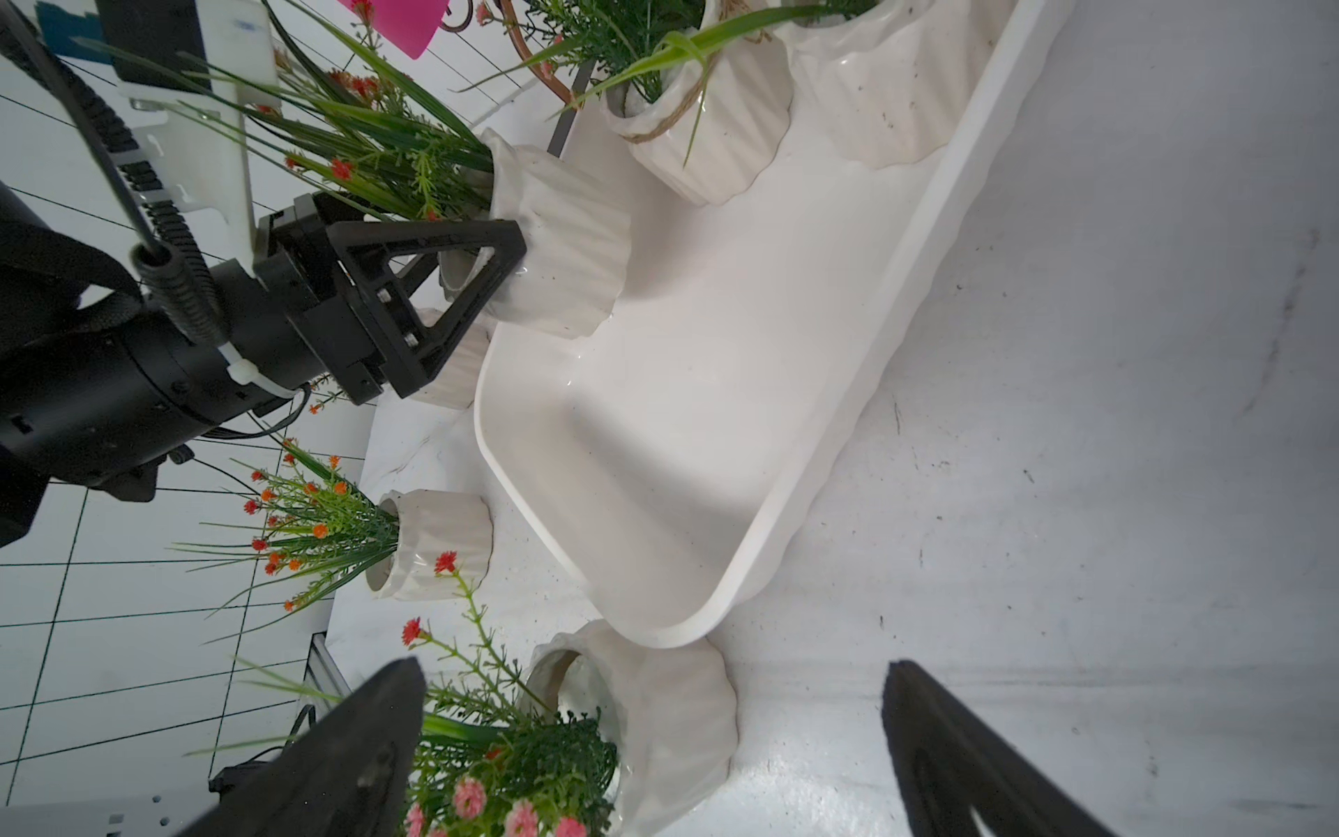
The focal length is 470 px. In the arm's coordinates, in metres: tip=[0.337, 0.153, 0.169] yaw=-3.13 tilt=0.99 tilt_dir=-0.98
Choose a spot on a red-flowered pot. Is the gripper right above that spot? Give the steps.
Red-flowered pot: at (572, 275)
Where the gripper would land: (878, 631)
Offset right in the image ≈ -0.105 m
Offset up in the image ≈ 0.163 m
Image right, in the arm's axes = (cos(yaw), sin(yaw)) = (cos(-3.13), sin(-3.13)) = (-1.000, -0.012)
Image up, in the arm's axes = (-sin(yaw), cos(yaw)) = (0.012, -1.000)
Move = offset right × image right + offset up × image up = -0.105 × (-1.000, -0.012) + 0.163 × (0.012, -1.000) = (0.107, -0.162) m
Target = tip + move = (0.337, 0.153) + (0.107, -0.162) = (0.444, -0.009) m
Length of the move = √(0.107² + (-0.162)²) = 0.194 m
Lined up (within 0.02 m)? 0.194 ≥ 0.02, so no
